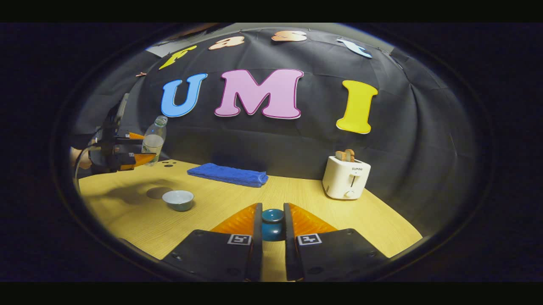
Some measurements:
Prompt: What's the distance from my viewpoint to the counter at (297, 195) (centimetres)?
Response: About 45.0 cm.

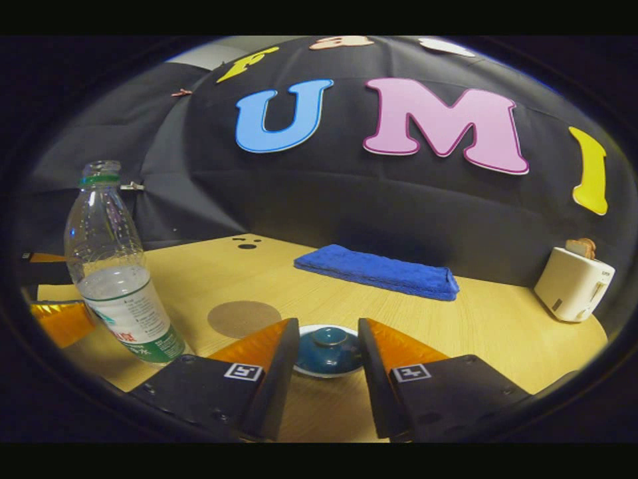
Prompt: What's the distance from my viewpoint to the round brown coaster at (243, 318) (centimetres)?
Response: About 26.4 cm.

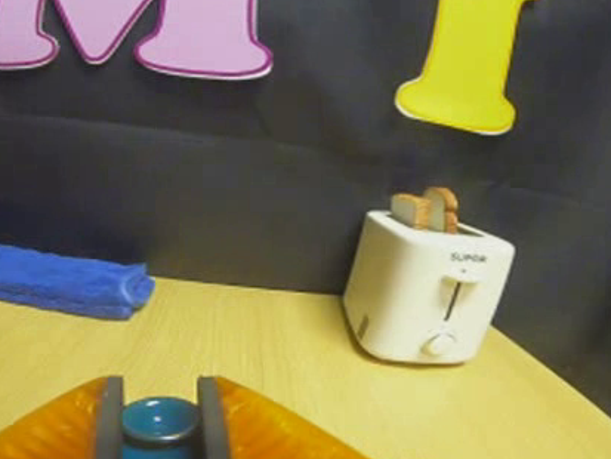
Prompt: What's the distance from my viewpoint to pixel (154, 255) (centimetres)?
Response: About 60.6 cm.

